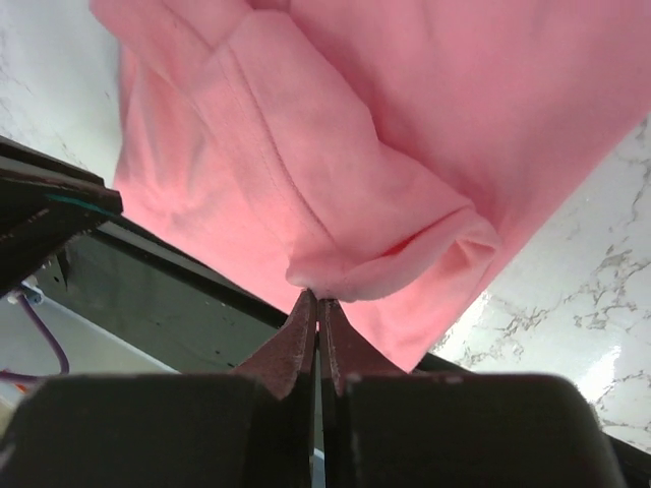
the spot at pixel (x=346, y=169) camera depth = 14.7 cm
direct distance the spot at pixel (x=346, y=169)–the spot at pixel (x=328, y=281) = 4.2 cm
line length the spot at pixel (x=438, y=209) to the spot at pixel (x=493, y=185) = 2.5 cm
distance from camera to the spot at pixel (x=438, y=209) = 14.9 cm
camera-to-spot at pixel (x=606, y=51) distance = 12.1 cm
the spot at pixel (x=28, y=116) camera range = 26.4 cm
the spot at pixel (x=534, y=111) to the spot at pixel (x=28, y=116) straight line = 30.2 cm
